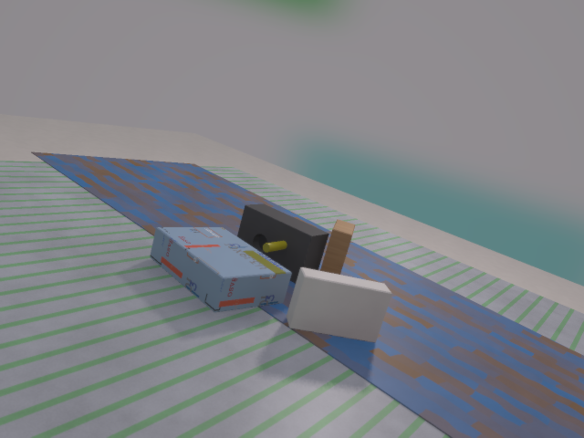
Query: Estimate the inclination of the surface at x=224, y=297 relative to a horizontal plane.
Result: 90 deg
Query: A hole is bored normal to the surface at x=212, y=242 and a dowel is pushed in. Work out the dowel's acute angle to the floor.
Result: 90 deg
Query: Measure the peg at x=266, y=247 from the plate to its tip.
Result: 2.5 cm
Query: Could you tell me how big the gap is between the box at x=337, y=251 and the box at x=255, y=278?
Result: 6.1 cm
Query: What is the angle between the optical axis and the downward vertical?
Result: 76 deg
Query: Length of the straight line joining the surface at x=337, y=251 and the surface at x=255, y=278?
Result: 10.5 cm
